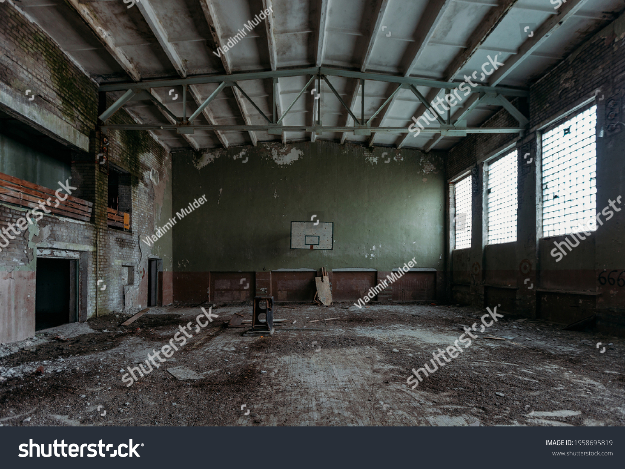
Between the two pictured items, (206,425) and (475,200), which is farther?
(475,200)

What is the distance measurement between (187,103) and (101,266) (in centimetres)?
480

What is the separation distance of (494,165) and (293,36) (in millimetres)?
6712

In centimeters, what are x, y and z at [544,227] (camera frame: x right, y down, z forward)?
(535, -16, 755)

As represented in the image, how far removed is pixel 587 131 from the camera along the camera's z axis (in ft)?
21.2

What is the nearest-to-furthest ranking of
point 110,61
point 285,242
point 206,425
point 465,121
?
point 206,425
point 110,61
point 465,121
point 285,242

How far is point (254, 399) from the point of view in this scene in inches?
128

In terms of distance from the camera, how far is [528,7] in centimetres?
569

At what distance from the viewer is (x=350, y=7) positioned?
20.6 feet

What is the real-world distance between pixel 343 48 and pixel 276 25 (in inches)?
65.1

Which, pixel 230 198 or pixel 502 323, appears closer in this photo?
pixel 502 323

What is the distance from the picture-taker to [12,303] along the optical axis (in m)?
5.39

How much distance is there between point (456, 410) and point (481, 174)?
28.8 ft

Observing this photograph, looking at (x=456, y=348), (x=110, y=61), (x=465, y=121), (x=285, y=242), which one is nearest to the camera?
(x=456, y=348)

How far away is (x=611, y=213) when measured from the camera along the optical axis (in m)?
5.82

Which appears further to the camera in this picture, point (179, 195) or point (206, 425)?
point (179, 195)

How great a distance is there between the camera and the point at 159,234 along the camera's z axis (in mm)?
11261

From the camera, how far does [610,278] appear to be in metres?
5.81

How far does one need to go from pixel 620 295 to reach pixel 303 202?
29.2ft

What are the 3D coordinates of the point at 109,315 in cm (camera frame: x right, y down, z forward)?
(-485, 192, 790)

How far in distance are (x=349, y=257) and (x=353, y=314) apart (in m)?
3.13

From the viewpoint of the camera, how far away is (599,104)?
6090 millimetres

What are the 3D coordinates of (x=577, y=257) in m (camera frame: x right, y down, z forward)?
(5.31, 0.47, 6.55)
